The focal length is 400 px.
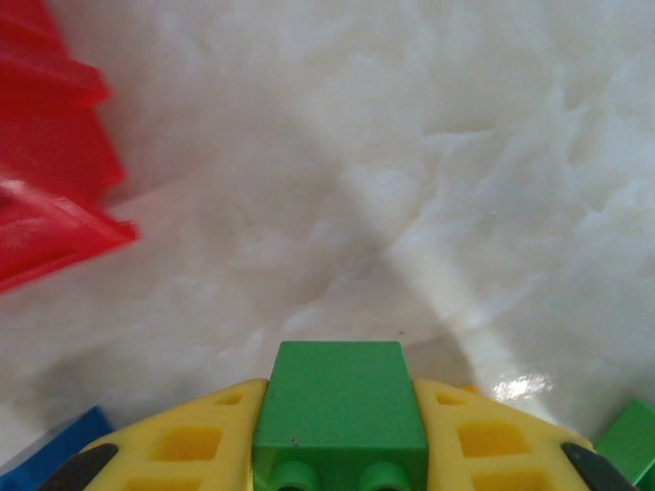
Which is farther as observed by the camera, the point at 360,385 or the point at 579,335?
the point at 579,335

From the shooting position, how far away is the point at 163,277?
156 mm

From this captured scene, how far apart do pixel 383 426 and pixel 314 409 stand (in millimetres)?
12

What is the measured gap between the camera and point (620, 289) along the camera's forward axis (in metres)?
0.13

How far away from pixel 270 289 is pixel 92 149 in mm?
77

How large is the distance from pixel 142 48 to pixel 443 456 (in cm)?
15.6

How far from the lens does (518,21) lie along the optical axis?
0.408ft

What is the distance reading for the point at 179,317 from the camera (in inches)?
6.22

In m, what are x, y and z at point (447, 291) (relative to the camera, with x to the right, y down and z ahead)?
(0.042, 0.015, 0.142)

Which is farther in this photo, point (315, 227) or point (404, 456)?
point (315, 227)

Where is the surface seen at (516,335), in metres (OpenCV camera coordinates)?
(0.067, 0.030, 0.141)

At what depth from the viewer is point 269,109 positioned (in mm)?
140

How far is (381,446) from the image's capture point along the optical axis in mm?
64

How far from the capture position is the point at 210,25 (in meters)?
0.14

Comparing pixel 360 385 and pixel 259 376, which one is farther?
pixel 259 376

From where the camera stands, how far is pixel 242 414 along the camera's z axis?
72 millimetres

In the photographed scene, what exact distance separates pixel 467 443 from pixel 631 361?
0.11m
